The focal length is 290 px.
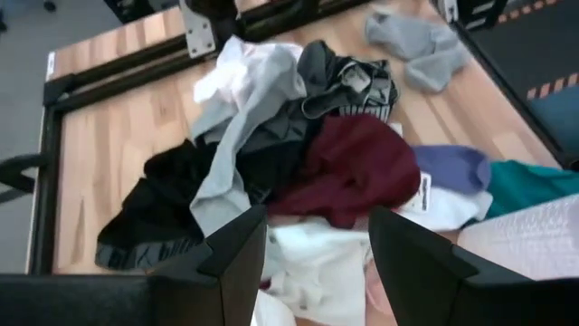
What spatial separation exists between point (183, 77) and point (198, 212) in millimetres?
317

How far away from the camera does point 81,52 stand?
2.026 feet

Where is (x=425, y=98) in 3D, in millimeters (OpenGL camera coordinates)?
(203, 103, -445)

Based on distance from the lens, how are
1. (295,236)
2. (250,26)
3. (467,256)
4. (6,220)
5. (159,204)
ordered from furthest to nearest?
(6,220) → (250,26) → (159,204) → (295,236) → (467,256)

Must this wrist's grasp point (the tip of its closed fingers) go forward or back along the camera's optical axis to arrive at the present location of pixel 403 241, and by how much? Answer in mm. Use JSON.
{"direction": "back", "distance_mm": 32}

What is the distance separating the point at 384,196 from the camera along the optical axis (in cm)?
30.2

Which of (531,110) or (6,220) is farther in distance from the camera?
(6,220)

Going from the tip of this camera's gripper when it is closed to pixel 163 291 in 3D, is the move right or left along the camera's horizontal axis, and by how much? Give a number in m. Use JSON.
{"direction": "left", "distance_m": 0.026}

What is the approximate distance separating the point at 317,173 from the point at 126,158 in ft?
1.119

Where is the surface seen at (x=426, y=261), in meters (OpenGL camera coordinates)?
(0.031, -0.022, -0.067)

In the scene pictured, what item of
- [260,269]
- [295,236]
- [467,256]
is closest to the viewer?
[467,256]

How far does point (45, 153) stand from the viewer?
504 mm

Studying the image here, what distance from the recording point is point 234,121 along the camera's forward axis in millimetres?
333

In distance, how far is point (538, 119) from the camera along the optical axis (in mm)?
401

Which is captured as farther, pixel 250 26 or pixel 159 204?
pixel 250 26

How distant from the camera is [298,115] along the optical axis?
0.364m

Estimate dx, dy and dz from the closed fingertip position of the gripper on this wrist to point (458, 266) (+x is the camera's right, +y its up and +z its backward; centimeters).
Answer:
(2.5, -0.2, 4.8)

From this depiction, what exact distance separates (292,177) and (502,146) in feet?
0.965

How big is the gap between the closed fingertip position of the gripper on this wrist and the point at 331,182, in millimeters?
230

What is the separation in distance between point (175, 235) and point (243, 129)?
6.42 inches

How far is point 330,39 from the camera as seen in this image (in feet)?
1.697

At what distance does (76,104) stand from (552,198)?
2.505 feet

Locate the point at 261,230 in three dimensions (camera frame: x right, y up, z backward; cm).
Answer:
(-1.0, -2.0, -9.0)

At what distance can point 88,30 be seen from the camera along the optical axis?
197.4 cm

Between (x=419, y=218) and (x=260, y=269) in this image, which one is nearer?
(x=260, y=269)

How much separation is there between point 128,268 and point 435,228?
399mm

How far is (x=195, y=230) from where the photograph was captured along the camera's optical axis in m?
0.360
